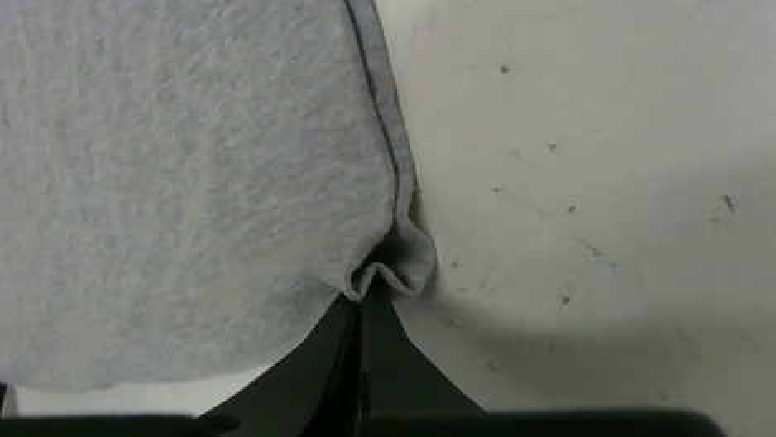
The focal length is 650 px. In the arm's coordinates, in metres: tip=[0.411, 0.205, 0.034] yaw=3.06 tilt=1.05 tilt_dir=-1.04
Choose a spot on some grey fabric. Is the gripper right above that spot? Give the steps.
Grey fabric: at (182, 163)
Going straight down, the gripper lands at: (397, 291)
Error right in the picture ≈ -0.091 m
Error up in the picture ≈ 0.032 m
Picture right, in the arm's axes = (cos(yaw), sin(yaw)) = (cos(3.06), sin(3.06)) = (-0.997, 0.082)
Picture up, in the arm's axes = (-sin(yaw), cos(yaw)) = (-0.082, -0.997)
Move = error right * picture right + error up * picture up = -0.091 * (-0.997, 0.082) + 0.032 * (-0.082, -0.997) = (0.088, -0.039) m
Goal = tip + move = (0.411, 0.205) + (0.088, -0.039) = (0.499, 0.166) m
Length of the move = sqrt(0.088^2 + (-0.039)^2) = 0.096 m
Lined up (within 0.02 m)? 0.096 >= 0.02, so no
